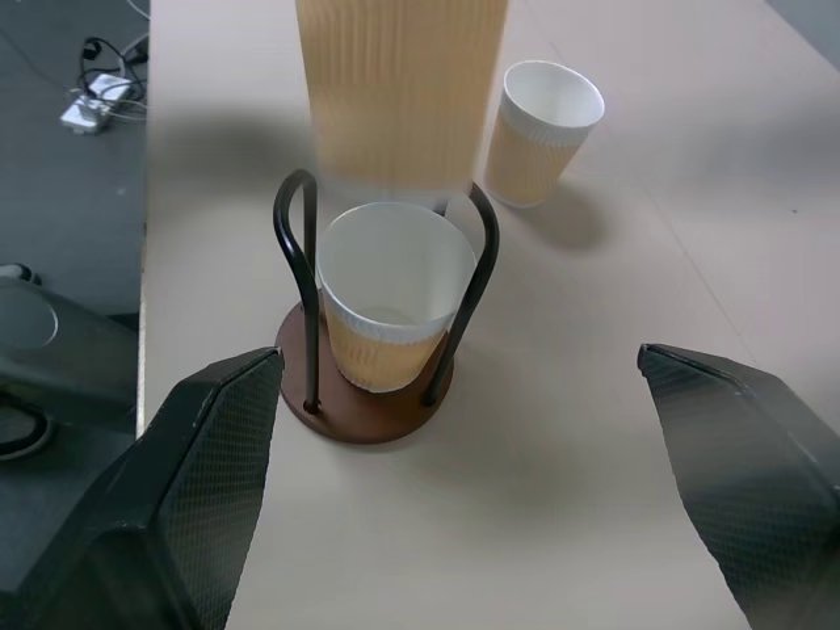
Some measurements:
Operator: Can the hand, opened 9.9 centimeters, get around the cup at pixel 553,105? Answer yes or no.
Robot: Yes.
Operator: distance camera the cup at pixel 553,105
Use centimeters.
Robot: Approximately 38.0 centimeters.
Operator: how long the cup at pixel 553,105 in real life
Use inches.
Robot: Approximately 4.0 inches.
